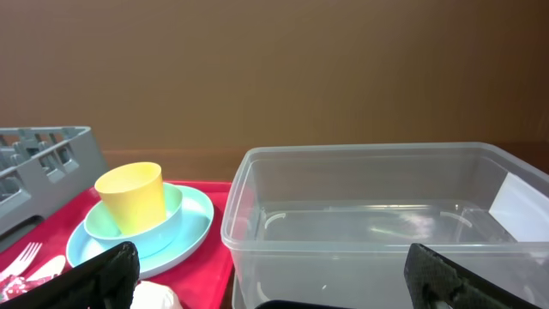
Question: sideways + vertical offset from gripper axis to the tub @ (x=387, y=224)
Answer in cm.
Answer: Right by 15.3 cm and down by 17.0 cm.

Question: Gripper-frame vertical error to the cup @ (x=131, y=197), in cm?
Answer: Down by 10.9 cm.

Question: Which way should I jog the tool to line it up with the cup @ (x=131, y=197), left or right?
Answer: Left.

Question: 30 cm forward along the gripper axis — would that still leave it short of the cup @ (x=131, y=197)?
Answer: Nope.

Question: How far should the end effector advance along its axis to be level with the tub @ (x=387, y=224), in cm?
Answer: 22.9 cm.

